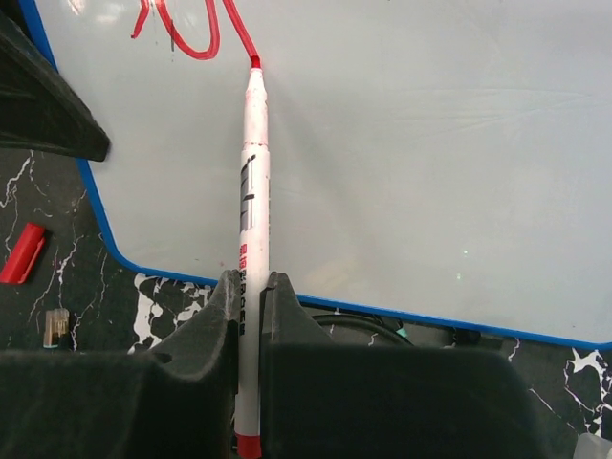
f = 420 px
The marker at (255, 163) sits 13.6 centimeters from the camera.
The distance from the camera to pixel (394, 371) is 3.4 centimeters.
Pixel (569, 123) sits 14.6 centimeters from the camera.
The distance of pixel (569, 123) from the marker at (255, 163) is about 10.8 centimeters.
